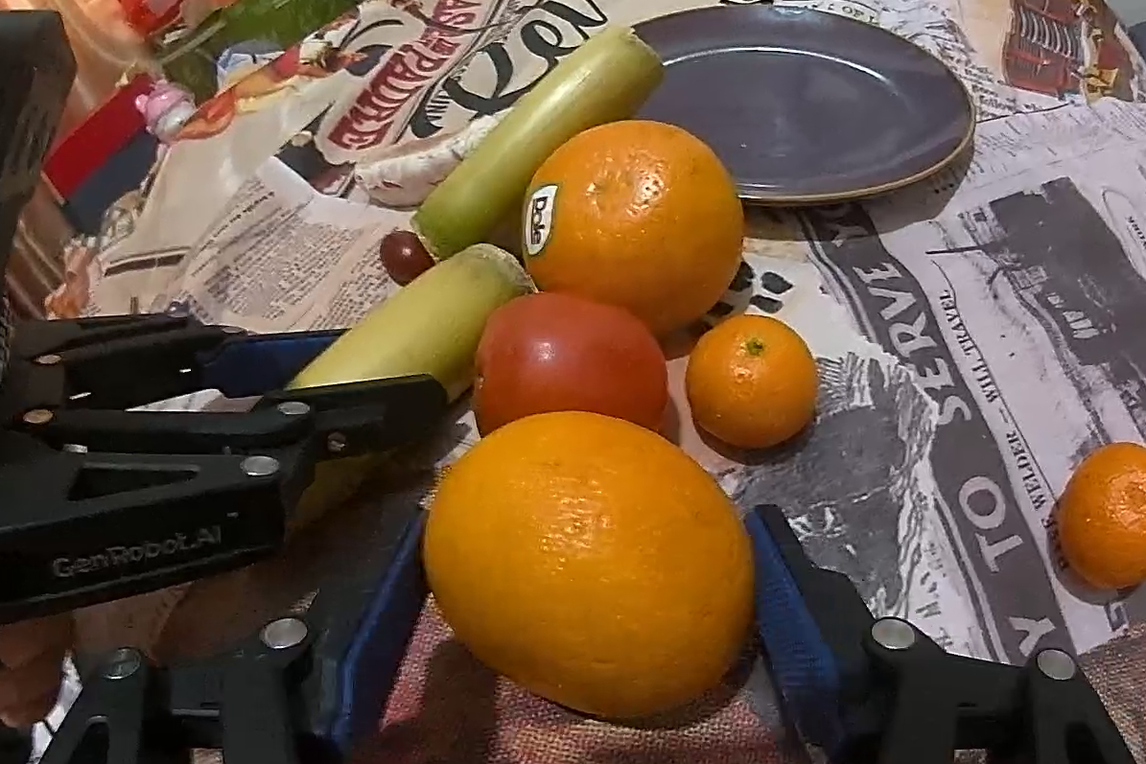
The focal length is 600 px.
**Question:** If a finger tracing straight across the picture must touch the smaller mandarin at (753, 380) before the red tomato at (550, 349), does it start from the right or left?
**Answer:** Right.

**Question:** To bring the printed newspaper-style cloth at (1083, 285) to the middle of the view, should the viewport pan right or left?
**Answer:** Right.

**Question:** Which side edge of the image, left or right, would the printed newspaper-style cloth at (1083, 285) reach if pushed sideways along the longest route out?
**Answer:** Left.

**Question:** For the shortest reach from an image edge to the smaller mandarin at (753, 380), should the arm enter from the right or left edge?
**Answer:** Right.

